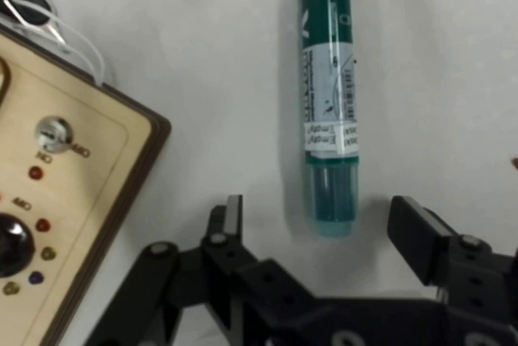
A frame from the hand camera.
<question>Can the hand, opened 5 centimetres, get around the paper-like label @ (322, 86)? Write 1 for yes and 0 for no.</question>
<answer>1</answer>
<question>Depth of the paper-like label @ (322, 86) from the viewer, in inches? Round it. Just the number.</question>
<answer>6</answer>
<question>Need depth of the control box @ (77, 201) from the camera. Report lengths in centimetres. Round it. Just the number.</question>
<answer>15</answer>
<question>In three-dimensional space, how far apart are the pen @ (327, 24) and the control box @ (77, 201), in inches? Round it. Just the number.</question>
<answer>5</answer>
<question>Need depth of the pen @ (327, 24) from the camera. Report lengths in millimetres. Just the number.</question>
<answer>143</answer>
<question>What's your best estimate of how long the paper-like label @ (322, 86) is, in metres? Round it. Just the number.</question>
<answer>0.05</answer>
